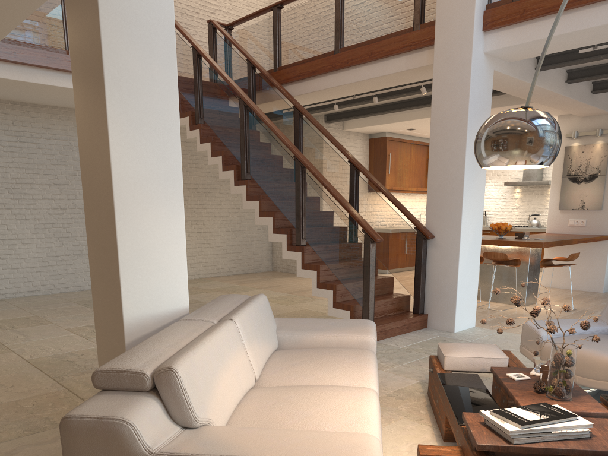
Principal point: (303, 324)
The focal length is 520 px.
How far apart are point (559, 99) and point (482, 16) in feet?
7.84

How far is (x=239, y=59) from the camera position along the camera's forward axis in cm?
756

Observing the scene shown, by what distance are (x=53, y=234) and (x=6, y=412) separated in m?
5.47

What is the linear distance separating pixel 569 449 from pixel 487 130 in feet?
4.28

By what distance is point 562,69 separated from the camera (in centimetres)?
648

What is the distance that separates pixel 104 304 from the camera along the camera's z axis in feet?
10.5

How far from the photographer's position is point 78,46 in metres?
2.93

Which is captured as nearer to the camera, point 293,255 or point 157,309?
point 157,309

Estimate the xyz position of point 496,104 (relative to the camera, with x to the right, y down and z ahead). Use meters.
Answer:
(2.90, -3.31, 7.79)

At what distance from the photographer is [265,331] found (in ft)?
10.9

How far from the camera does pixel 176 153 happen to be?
312 cm

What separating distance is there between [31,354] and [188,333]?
10.1 feet

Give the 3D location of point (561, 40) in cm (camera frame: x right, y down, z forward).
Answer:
(240, -264, 481)

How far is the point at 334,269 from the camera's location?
556 cm

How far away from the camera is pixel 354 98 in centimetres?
733

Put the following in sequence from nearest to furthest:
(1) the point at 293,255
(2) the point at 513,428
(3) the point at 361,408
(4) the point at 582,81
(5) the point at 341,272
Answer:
1. (2) the point at 513,428
2. (3) the point at 361,408
3. (5) the point at 341,272
4. (1) the point at 293,255
5. (4) the point at 582,81

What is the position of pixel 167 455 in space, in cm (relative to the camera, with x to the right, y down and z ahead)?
(-46, 44, 176)

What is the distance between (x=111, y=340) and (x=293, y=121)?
15.7 ft

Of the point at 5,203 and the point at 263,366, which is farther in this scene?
the point at 5,203

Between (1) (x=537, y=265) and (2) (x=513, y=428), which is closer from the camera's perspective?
(2) (x=513, y=428)

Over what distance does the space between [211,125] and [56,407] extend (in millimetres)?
4572

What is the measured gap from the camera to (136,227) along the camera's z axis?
3020 mm

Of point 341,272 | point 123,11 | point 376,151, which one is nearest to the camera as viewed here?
point 123,11
